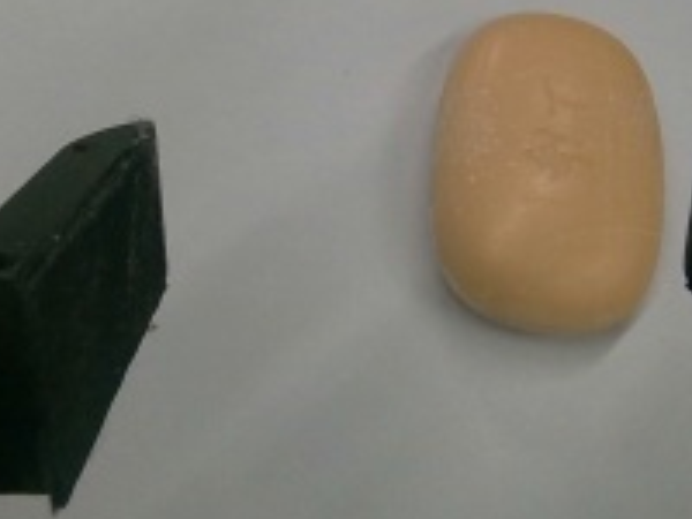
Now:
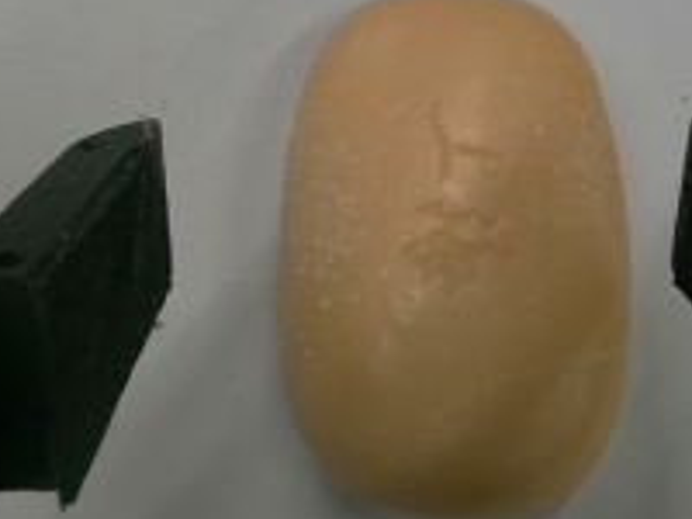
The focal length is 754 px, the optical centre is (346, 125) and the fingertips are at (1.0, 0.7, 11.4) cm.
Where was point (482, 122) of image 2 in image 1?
[576, 88]
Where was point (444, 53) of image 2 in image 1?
[551, 47]
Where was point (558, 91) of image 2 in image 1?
[623, 79]
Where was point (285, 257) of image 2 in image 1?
[442, 156]
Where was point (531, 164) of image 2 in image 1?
[606, 116]
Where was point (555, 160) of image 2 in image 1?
[621, 117]
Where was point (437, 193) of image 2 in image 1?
[547, 124]
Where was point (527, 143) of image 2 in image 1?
[604, 104]
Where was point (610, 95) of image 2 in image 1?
[654, 90]
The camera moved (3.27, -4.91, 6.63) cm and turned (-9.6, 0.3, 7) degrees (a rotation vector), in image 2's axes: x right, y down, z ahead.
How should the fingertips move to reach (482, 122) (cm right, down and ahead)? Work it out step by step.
Same point in image 1: (576, 88)
Lens distortion: small
With the camera's turn undone = (576, 88) rotated by (9.6, -0.3, -7) degrees = (563, -69)
Shift in y = -69 - 122 = -191 px
Pixels from centre = -69 - 125 = -194 px
Depth = (focal length · move down - pixels from centre · move ahead) / shift = (754 · (-4.91) - (-194) · 6.63) / (-191) = (-3702.14 - (-1286.22)) / (-191) = -2415.92 / (-191) = 12.6 cm
Right of the camera = (x - centre x) · depth / focal length = (482 - 346) · 12.6 / 754 = 2.3 cm
Down from the camera = (y - centre y) · depth / focal length = (122 - 125) · 12.6 / 754 = -0.1 cm
From the fingertips = (right, down, depth) - fingertips = (2.3, -0.1, 12.6) - (1.0, 0.7, 11.4) = (1.3, -0.8, 1.2) cm
Between the fingers? maybe
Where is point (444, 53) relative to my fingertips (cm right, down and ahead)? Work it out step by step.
Same point in image 1: (551, 47)
Lens distortion: small
With the camera's turn undone = (551, 47) rotated by (9.6, -0.3, -7) degrees = (535, -109)
Shift in y = -109 - 53 = -162 px
Pixels from centre = -109 - 125 = -234 px
Depth = (focal length · move down - pixels from centre · move ahead) / shift = (754 · (-4.91) - (-234) · 6.63) / (-162) = (-3702.14 - (-1551.42)) / (-162) = -2150.72 / (-162) = 13.3 cm
Right of the camera = (x - centre x) · depth / focal length = (444 - 346) · 13.3 / 754 = 1.7 cm
Down from the camera = (y - centre y) · depth / focal length = (53 - 125) · 13.3 / 754 = -1.3 cm
From the fingertips = (right, down, depth) - fingertips = (1.7, -1.3, 13.3) - (1.0, 0.7, 11.4) = (0.7, -2.0, 1.9) cm
Between the fingers? no
